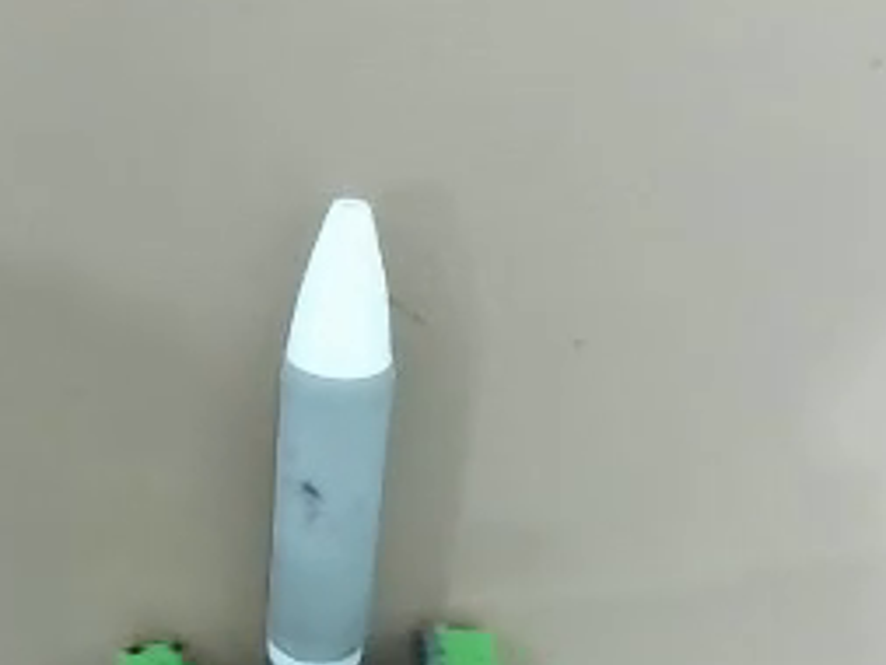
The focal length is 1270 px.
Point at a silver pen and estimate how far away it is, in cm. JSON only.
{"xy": [337, 383], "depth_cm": 12.2}
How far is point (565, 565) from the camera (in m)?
0.14
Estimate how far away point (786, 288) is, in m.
0.13
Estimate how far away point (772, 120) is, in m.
0.12
